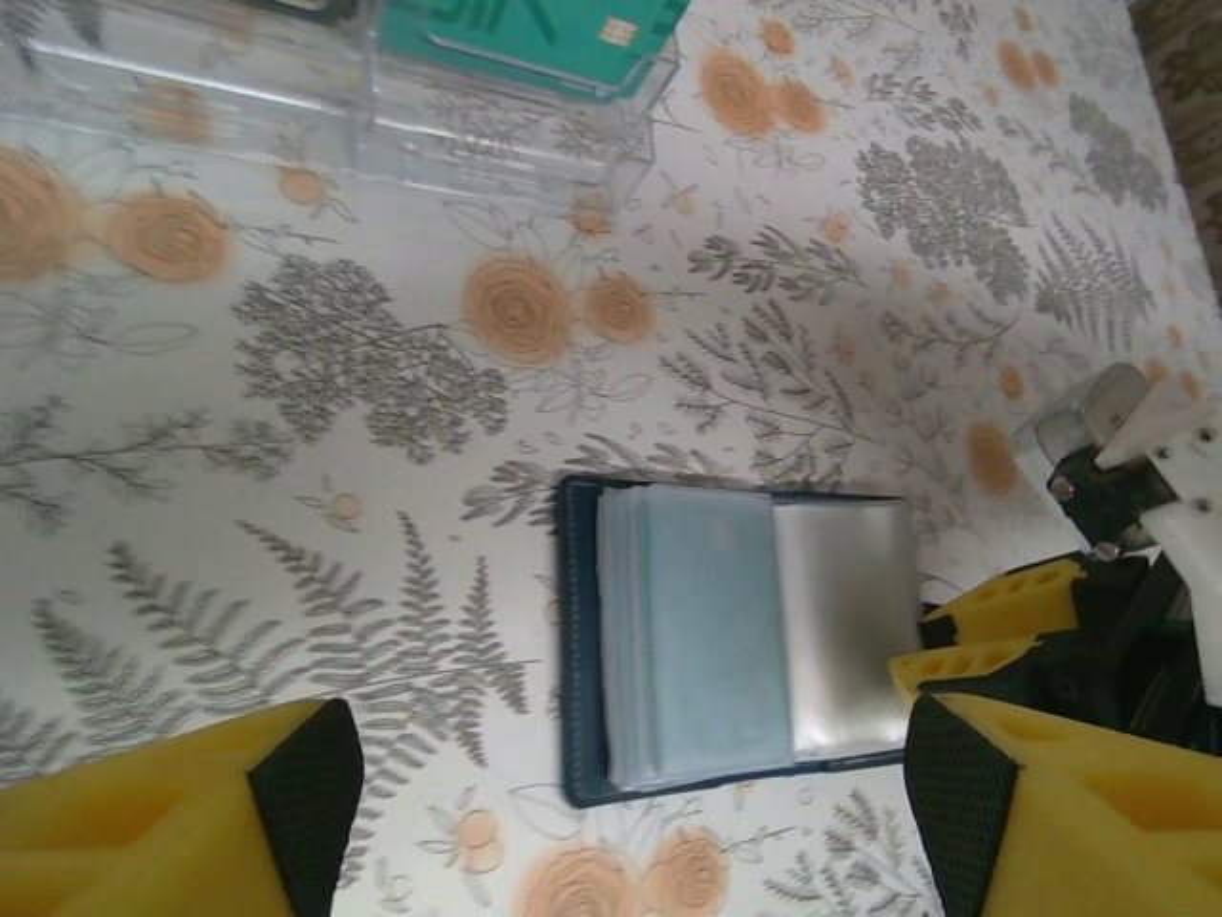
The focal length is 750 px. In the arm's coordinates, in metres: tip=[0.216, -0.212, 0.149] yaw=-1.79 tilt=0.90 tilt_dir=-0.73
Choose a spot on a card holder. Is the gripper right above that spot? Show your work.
Card holder: pixel (734, 640)
Where the gripper would land: (375, 713)
Gap right in the picture ≈ 0.117 m
Gap up in the picture ≈ 0.021 m
Picture right, in the arm's axes = (cos(yaw), sin(yaw)) = (cos(-1.79), sin(-1.79)) = (-0.217, -0.976)
Picture up, in the arm's axes = (-sin(yaw), cos(yaw)) = (0.976, -0.217)
Move = gap right × picture right + gap up × picture up = 0.117 × (-0.217, -0.976) + 0.021 × (0.976, -0.217) = (-0.005, -0.119) m
Goal = tip + move = (0.216, -0.212) + (-0.005, -0.119) = (0.211, -0.331) m
Length of the move = √((-0.005)² + (-0.119)²) = 0.119 m
Lined up (within 0.02 m)? 0.119 ≥ 0.02, so no
